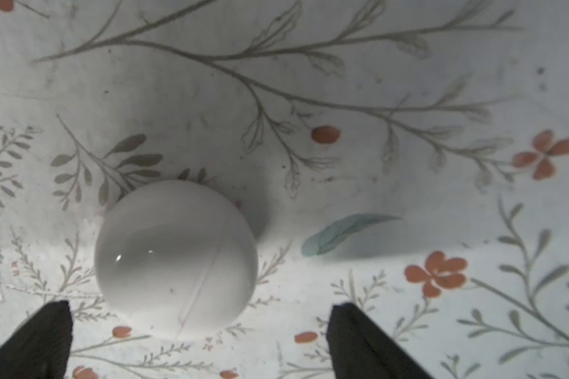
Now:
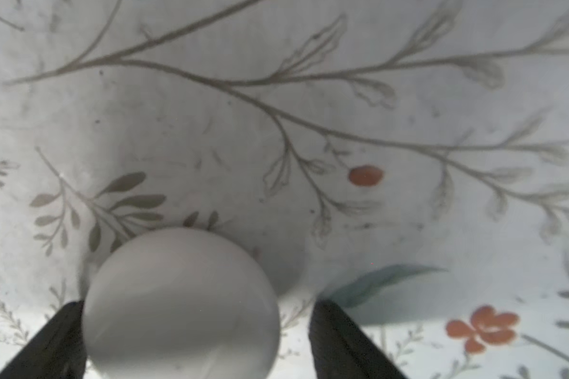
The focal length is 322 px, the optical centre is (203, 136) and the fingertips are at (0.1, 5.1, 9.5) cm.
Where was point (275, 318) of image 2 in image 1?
[253, 255]
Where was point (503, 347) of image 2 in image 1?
[456, 290]
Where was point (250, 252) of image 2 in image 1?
[234, 203]
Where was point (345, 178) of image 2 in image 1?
[309, 136]
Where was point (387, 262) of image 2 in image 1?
[349, 212]
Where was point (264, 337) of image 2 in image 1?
[243, 262]
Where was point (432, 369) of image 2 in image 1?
[396, 313]
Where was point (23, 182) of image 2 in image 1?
[45, 144]
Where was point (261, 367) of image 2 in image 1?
[242, 289]
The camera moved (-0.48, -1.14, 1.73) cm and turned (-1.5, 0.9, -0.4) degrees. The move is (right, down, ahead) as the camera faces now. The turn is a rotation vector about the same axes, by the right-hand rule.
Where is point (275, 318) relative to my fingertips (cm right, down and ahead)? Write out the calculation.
Match in image 1: (253, 255)
Lens distortion: small
Without the rotation = (253, 255) rotated by (1.5, -0.9, 0.4) degrees = (247, 246)
Parallax in y = 246 − 318 = -72 px
Pixels from centre = 246 − 136 = 110 px
Depth = (focal length × move down − pixels from centre × move ahead) ÷ parallax = (322 × (-1.14) − 110 × 1.73) ÷ (-72) = (-367.08 − 190.3) ÷ (-72) = -557.38 ÷ (-72) = 7.7 cm
Right of the camera ≈ 1.8 cm
Down from the camera ≈ 4.1 cm
From the fingertips = (right, down, depth) − fingertips = (1.8, 4.1, 7.7) − (0.1, 5.1, 9.5) = (1.7, -1.0, -1.8) cm
Between the fingers? maybe
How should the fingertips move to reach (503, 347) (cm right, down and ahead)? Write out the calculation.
Match in image 1: (456, 290)
Lens distortion: small
Without the rotation = (456, 290) rotated by (1.5, -0.9, 0.4) degrees = (444, 280)
Parallax in y = 280 − 347 = -67 px
Pixels from centre = 280 − 136 = 144 px
Depth = (focal length × move down − pixels from centre × move ahead) ÷ parallax = (322 × (-1.14) − 144 × 1.73) ÷ (-67) = (-367.08 − 249.12) ÷ (-67) = -616.2 ÷ (-67) = 9.2 cm
Right of the camera ≈ 8.6 cm
Down from the camera ≈ 5.6 cm
From the fingertips = (right, down, depth) − fingertips = (8.6, 5.6, 9.2) − (0.1, 5.1, 9.5) = (8.5, 0.5, -0.3) cm
Between the fingers? no
